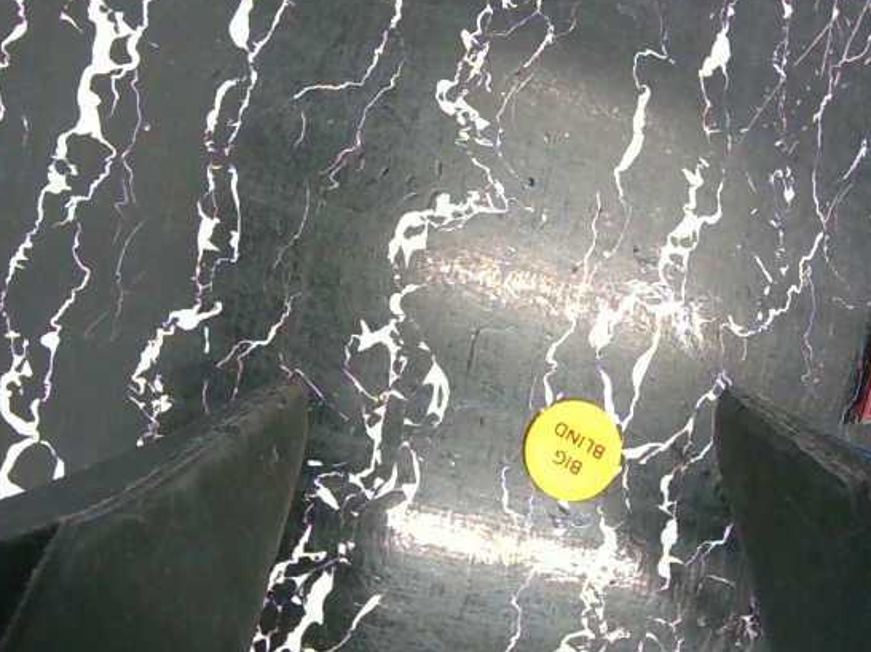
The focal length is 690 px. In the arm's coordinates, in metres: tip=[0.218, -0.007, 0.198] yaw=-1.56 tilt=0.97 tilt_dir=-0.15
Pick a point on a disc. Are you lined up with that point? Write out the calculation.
Disc: at (571, 448)
Where the gripper would land if it went straight down: (424, 381)
Offset right in the image ≈ 0.073 m
Offset up in the image ≈ -0.033 m
Image right, in the arm's axes = (cos(yaw), sin(yaw)) = (cos(-1.56), sin(-1.56)) = (0.011, -1.000)
Image up, in the arm's axes = (-sin(yaw), cos(yaw)) = (1.000, 0.011)
Move = offset right * image right + offset up * image up = 0.073 * (0.011, -1.000) + (-0.033) * (1.000, 0.011) = (-0.032, -0.073) m
Goal = tip + move = (0.218, -0.007) + (-0.032, -0.073) = (0.186, -0.080) m
Distance to move = sqrt((-0.032)^2 + (-0.073)^2) = 0.080 m
Lined up (within 0.02 m)? 0.080 >= 0.02, so no
